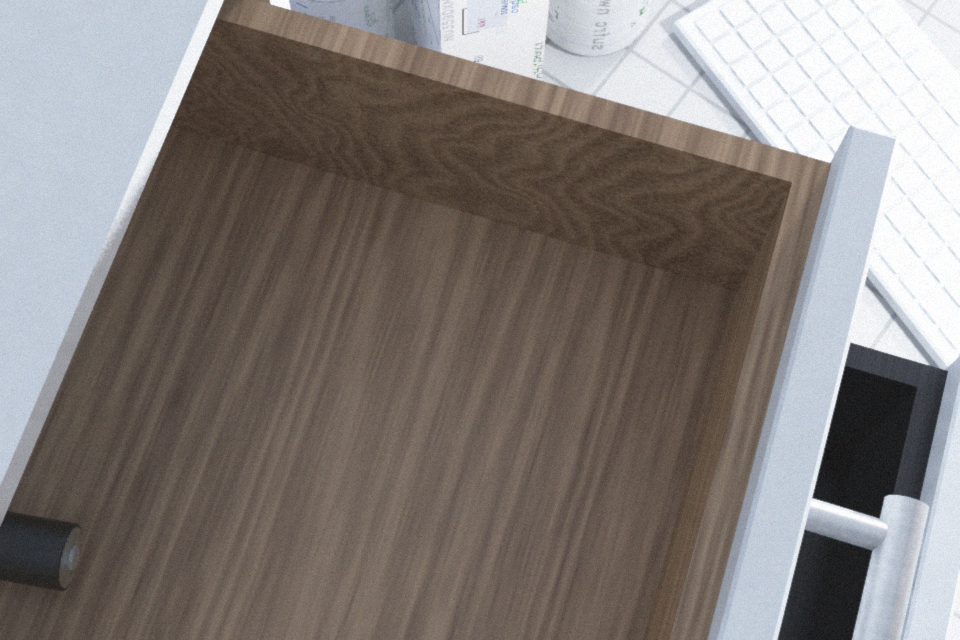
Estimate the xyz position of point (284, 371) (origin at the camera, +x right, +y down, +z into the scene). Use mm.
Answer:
(-56, 15, 433)

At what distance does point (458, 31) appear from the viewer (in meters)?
0.82

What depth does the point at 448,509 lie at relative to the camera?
1.379 feet

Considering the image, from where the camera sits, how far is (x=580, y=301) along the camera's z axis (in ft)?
1.45

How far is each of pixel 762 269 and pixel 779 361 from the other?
0.113 feet

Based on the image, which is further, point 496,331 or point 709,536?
point 496,331

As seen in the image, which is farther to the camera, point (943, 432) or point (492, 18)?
point (492, 18)

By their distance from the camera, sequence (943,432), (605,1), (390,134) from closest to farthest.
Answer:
(390,134), (943,432), (605,1)

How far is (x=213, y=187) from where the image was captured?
0.45 metres

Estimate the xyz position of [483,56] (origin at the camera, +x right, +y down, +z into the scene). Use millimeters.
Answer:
(2, -149, 857)

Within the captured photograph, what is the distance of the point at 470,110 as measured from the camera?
387 millimetres

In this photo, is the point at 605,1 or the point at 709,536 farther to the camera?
the point at 605,1

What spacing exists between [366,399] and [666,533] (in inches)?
3.63

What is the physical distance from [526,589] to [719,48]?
0.62m

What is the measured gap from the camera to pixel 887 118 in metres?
0.95

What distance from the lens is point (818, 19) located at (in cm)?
97.0

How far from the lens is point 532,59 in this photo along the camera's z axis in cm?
87.5

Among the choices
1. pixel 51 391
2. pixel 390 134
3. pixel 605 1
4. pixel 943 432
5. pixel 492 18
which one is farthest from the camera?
pixel 605 1

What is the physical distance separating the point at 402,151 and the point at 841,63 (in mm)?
607

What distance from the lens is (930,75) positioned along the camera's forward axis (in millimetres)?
961

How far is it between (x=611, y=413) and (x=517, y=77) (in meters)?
0.10

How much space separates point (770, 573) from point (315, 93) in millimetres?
178

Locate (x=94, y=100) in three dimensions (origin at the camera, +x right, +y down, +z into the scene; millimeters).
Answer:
(-87, -50, 342)
